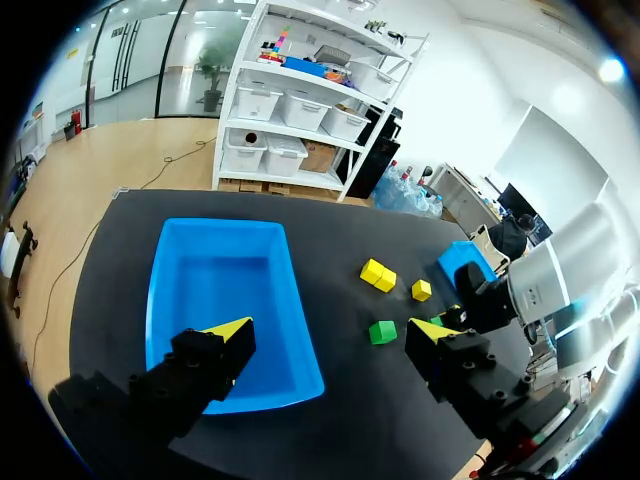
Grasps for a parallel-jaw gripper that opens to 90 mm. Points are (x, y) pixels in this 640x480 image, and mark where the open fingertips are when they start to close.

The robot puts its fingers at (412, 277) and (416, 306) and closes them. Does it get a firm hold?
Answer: Yes

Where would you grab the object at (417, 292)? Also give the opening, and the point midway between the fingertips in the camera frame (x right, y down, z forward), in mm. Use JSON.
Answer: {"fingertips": [[411, 276], [427, 309]], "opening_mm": 83, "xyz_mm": [190, 102, 412]}

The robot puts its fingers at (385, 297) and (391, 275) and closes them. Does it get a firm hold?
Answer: Yes

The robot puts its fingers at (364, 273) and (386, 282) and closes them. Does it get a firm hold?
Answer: No

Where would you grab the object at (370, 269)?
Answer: [[357, 266], [394, 289]]

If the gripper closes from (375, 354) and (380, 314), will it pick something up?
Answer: Yes

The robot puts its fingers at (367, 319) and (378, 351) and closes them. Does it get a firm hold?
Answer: Yes

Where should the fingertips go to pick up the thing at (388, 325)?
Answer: [[375, 320], [384, 349]]

